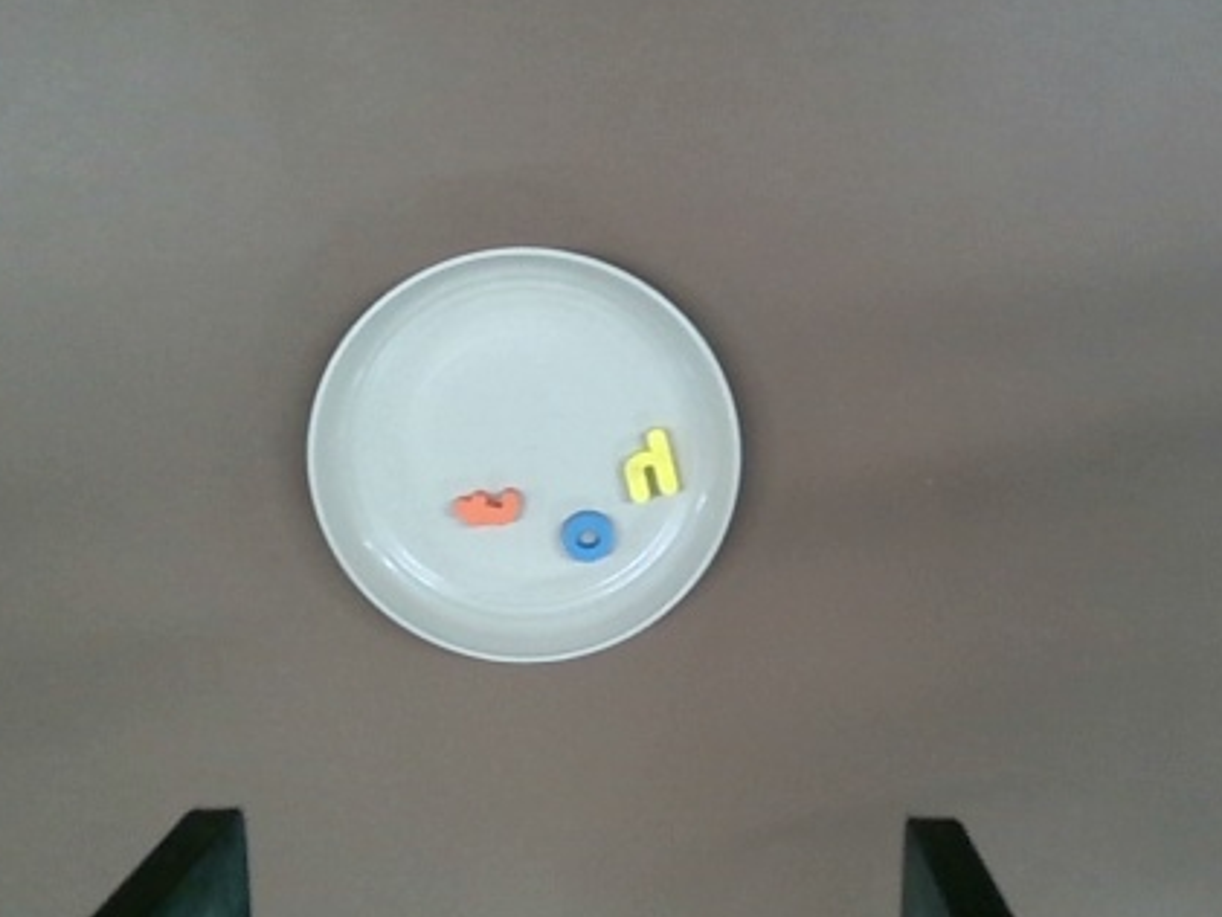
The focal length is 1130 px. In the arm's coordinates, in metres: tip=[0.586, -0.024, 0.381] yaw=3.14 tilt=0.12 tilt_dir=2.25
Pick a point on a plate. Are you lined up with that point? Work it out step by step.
Plate: at (521, 451)
Going straight down, the gripper lands at: (569, 396)
Gap right in the picture ≈ -0.024 m
Gap up in the picture ≈ -0.026 m
Picture right, in the arm's axes = (cos(yaw), sin(yaw)) = (cos(3.14), sin(3.14)) = (-1.000, 0.002)
Picture up, in the arm's axes = (-sin(yaw), cos(yaw)) = (-0.002, -1.000)
Move = gap right × picture right + gap up × picture up = -0.024 × (-1.000, 0.002) + (-0.026) × (-0.002, -1.000) = (0.024, 0.026) m
Target = tip + move = (0.586, -0.024) + (0.024, 0.026) = (0.610, 0.002) m
Distance to move = √(0.024² + 0.026²) = 0.035 m
Lined up (within 0.02 m)? 0.035 ≥ 0.02, so no
